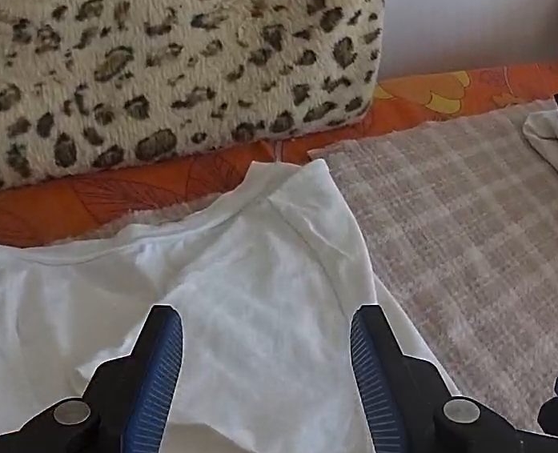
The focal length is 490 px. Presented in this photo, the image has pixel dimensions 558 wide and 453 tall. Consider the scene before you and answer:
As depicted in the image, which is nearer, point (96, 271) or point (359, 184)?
point (96, 271)

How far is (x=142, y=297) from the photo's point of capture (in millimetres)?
236

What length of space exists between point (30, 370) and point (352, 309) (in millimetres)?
163

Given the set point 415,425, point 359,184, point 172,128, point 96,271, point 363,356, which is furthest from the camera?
point 359,184

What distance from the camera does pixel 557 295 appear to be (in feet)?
0.985

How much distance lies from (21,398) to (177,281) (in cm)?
9.7

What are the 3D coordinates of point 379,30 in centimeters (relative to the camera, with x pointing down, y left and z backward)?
(-14.0, -7.4, -33.0)

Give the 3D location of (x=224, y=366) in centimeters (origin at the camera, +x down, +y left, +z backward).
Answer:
(6.6, 2.5, -22.5)

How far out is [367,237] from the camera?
11.86 inches

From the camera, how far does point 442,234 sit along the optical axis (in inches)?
12.40

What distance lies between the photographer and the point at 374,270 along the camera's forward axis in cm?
28.6

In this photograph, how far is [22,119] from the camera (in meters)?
0.247

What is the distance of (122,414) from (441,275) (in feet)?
0.822

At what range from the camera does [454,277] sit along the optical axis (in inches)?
11.61

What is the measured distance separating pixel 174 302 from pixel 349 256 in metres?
0.098

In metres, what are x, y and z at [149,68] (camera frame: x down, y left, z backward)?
(-0.091, 0.075, -0.269)

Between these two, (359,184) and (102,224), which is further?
(359,184)

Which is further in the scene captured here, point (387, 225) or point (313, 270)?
point (387, 225)

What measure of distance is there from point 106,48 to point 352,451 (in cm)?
24.6

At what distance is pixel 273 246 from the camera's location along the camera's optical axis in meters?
0.272

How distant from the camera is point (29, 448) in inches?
2.63

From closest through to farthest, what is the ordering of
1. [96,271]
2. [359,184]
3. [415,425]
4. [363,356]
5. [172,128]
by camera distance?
[415,425], [363,356], [96,271], [172,128], [359,184]

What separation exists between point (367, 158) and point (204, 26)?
14.8 cm
